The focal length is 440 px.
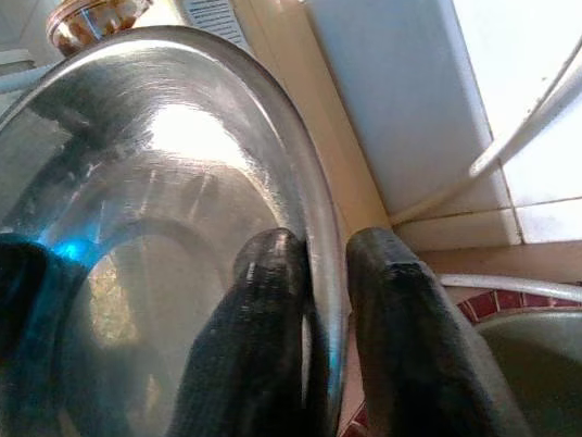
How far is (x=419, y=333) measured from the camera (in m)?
0.060

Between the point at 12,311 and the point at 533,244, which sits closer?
the point at 12,311

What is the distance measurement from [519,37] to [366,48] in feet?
0.426

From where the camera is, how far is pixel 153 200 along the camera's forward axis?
0.499ft

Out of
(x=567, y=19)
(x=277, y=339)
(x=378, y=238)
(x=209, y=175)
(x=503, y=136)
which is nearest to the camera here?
(x=277, y=339)

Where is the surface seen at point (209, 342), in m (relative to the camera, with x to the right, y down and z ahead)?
(-0.012, 0.018, 0.063)

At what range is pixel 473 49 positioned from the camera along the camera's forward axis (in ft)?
1.120

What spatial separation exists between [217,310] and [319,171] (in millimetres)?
33

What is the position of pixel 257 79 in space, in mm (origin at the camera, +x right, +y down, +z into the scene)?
(-8, -31, 99)

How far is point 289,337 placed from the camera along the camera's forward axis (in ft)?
0.205

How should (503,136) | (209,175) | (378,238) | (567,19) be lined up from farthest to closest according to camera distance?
(503,136)
(567,19)
(209,175)
(378,238)

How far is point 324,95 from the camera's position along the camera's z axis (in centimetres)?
38.7

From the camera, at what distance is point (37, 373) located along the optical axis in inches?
6.00

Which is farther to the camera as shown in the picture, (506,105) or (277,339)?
(506,105)

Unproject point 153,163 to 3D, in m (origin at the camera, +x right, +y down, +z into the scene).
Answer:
(-0.048, -0.019, 0.153)

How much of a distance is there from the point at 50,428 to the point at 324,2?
1.277 feet

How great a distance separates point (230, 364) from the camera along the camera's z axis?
0.191 feet

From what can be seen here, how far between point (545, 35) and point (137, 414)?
0.345m

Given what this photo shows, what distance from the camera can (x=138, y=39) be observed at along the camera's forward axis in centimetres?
12.4

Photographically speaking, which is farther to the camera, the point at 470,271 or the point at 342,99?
the point at 342,99

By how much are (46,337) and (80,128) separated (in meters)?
0.077

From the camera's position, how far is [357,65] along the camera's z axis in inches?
16.16

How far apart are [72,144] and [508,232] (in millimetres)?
356
